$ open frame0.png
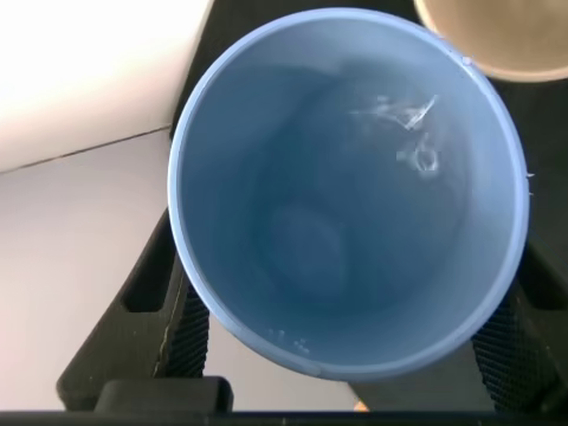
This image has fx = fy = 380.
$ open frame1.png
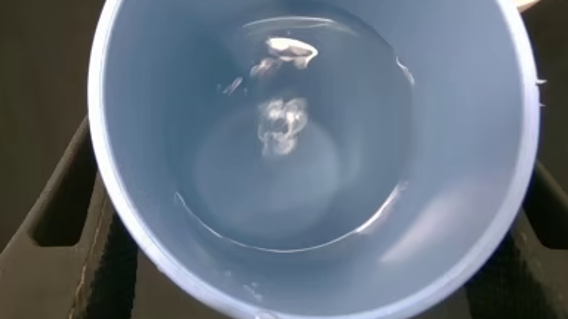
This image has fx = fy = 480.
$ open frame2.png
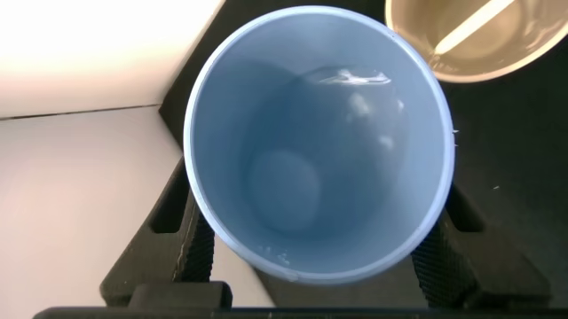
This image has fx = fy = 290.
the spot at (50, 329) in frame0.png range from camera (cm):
35
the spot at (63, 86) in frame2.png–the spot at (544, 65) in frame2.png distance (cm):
47
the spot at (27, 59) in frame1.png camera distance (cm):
34
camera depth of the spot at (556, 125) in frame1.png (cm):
28
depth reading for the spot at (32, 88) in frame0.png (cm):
32
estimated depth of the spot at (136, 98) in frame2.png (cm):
43
